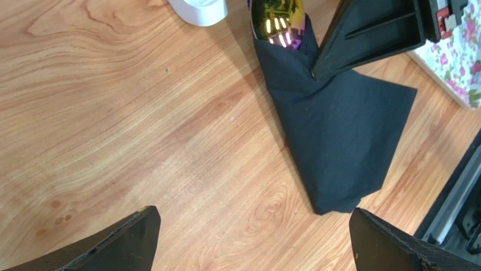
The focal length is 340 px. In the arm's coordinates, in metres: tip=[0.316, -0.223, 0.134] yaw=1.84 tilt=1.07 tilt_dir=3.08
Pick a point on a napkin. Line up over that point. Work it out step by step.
Napkin: pixel (341, 132)
Going straight down, the gripper lands at: (170, 213)
Gap right in the picture ≈ 0.139 m
Gap up in the picture ≈ 0.072 m
Picture right, in the arm's axes = (cos(yaw), sin(yaw)) = (cos(1.84), sin(1.84)) = (-0.266, 0.964)
Picture up, in the arm's axes = (-sin(yaw), cos(yaw)) = (-0.964, -0.266)
Move = gap right × picture right + gap up × picture up = 0.139 × (-0.266, 0.964) + 0.072 × (-0.964, -0.266) = (-0.106, 0.115) m
New position = tip + move = (0.316, -0.223) + (-0.106, 0.115) = (0.210, -0.108) m
Length of the move = √((-0.106)² + 0.115²) = 0.156 m
Lined up already (within 0.02 m)? 0.156 ≥ 0.02, so no
